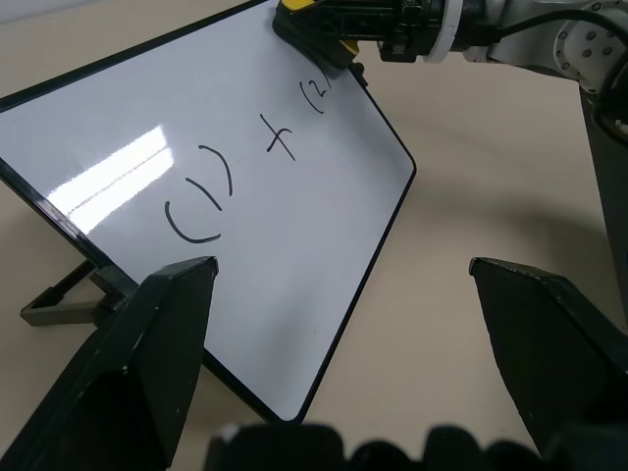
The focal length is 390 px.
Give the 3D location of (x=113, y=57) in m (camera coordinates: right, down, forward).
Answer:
(-0.097, -0.086, 0.184)

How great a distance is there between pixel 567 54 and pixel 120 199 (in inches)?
12.12

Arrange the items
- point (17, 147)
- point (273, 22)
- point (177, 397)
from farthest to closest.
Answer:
1. point (273, 22)
2. point (17, 147)
3. point (177, 397)

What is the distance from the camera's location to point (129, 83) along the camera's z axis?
18.8cm

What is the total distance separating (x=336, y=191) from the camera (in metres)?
0.278

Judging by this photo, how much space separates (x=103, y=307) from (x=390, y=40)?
257mm

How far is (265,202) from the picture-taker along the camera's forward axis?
0.231 meters

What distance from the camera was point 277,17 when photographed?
0.277m

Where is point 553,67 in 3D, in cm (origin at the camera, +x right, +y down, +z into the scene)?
(17.7, -12.7, 28.7)

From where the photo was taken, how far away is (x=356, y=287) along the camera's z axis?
263 mm

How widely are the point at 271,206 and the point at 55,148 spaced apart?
11.2cm

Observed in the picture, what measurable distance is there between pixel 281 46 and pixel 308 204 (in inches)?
4.77

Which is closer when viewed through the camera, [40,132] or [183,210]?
[40,132]

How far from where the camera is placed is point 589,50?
0.271 metres

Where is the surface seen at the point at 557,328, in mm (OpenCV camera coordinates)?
(44, 16, 70)

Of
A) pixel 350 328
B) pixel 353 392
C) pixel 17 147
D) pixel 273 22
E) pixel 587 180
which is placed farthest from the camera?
pixel 587 180

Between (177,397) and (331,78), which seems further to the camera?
(331,78)

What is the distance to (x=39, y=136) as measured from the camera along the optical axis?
15.4 cm

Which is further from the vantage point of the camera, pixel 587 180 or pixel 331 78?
pixel 587 180

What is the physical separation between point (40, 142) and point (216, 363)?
11.9 cm

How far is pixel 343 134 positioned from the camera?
0.304 metres

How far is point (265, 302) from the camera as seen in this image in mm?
211

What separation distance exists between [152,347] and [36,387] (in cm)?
17.5
